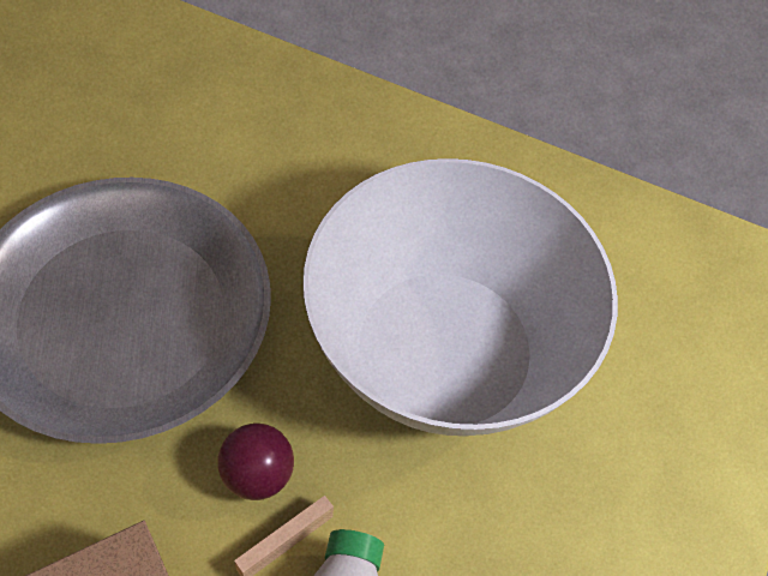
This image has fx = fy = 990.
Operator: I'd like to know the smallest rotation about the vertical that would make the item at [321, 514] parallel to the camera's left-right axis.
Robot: 38°
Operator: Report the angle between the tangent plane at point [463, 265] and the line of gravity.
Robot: 28°
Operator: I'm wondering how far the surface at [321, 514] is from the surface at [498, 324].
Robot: 17.0 cm
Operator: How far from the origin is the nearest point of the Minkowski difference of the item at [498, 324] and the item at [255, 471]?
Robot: 4.7 cm
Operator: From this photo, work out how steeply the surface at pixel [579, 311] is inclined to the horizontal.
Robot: 68°
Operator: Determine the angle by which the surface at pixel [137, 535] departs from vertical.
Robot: 90°
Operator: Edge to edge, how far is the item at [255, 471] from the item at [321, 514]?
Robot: 1.7 cm
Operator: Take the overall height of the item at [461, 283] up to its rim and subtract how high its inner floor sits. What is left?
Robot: 7.7 cm
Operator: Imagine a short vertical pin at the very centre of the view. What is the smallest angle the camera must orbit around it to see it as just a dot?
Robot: 31°
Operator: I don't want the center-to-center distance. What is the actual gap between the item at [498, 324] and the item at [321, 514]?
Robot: 5.6 cm
